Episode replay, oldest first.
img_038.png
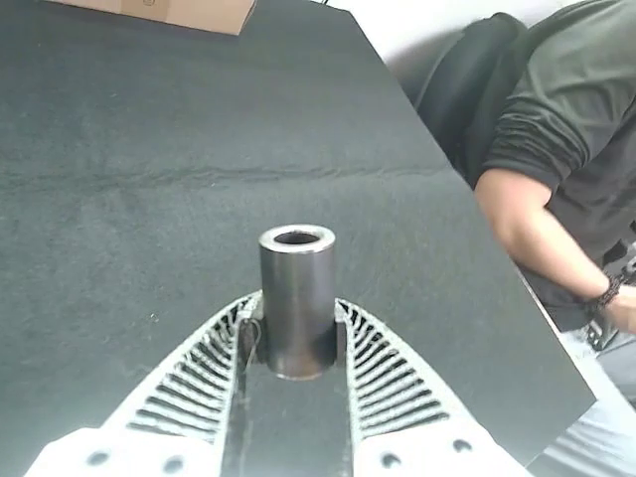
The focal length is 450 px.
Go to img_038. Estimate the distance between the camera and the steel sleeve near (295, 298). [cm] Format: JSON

{"result_cm": 11.6}

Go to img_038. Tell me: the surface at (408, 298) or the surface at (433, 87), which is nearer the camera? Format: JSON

{"result": "surface at (408, 298)"}

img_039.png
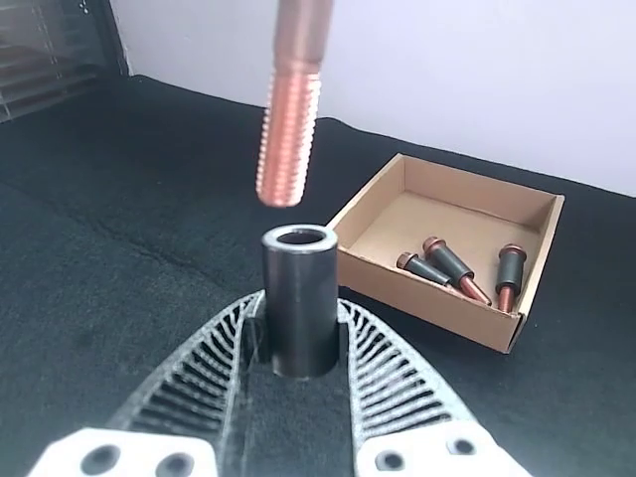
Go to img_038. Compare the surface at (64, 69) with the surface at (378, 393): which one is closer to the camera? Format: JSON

{"result": "surface at (378, 393)"}

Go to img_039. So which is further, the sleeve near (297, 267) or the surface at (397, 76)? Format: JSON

{"result": "surface at (397, 76)"}

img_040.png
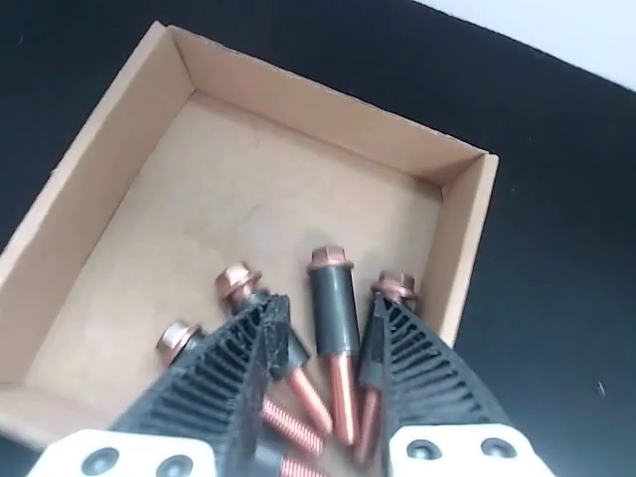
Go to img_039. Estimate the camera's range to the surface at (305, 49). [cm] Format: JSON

{"result_cm": 8.1}

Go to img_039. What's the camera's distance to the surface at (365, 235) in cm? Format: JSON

{"result_cm": 41.4}

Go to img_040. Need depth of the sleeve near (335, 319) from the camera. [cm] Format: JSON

{"result_cm": 19.0}

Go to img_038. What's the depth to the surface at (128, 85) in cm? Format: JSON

{"result_cm": 36.5}

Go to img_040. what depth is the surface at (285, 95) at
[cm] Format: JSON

{"result_cm": 21.3}

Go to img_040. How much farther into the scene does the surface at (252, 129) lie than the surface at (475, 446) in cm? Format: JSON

{"result_cm": 15.3}

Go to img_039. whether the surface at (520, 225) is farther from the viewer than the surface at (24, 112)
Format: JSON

{"result": false}

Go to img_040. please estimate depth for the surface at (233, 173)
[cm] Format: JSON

{"result_cm": 22.4}

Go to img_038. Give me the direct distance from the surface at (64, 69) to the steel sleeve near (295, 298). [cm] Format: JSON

{"result_cm": 33.0}

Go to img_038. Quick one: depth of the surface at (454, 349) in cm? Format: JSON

{"result_cm": 38.9}

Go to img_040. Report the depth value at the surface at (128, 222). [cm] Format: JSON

{"result_cm": 21.3}

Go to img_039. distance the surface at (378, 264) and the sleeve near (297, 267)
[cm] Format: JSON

{"result_cm": 22.5}

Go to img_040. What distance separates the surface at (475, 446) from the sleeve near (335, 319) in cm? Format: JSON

{"result_cm": 11.5}

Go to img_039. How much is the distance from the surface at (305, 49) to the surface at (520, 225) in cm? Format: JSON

{"result_cm": 38.2}

